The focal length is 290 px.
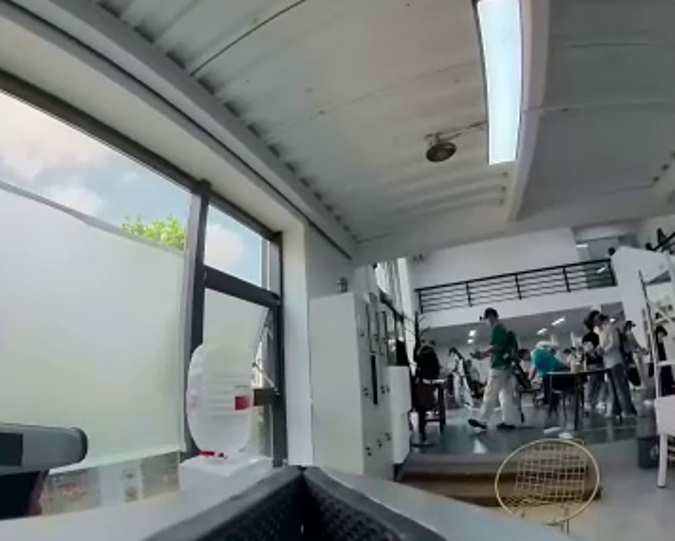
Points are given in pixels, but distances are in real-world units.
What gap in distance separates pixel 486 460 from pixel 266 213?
314.7cm

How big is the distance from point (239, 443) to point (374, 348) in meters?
1.563

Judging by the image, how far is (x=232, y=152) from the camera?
72.59 inches

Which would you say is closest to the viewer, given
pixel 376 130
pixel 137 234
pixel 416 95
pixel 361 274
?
pixel 137 234

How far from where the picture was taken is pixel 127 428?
1.107 m

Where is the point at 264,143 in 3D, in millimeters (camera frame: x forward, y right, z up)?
(2052, -519, 954)

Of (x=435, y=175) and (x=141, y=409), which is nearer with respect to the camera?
(x=141, y=409)

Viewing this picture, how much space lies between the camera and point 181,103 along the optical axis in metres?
1.428

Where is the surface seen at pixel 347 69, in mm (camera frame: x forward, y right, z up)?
(1580, 79, 1187)

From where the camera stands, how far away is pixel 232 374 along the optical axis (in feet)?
3.286

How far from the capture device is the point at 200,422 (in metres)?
0.912

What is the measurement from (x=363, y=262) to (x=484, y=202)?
153.8cm

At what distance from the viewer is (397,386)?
268.6cm

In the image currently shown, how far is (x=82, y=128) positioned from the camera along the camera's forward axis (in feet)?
3.925

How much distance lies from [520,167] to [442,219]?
1149mm

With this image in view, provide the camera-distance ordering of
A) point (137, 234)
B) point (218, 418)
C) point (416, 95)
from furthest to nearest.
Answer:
1. point (416, 95)
2. point (137, 234)
3. point (218, 418)

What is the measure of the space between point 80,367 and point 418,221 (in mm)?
3266

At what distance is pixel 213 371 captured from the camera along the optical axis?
967 millimetres

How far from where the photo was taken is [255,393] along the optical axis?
1.904m

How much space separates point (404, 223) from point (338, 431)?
2354 millimetres

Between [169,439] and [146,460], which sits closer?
[146,460]

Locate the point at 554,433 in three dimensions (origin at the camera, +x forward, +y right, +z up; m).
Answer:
(2.680, 2.692, -1.816)

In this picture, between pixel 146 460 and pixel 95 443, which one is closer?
pixel 95 443
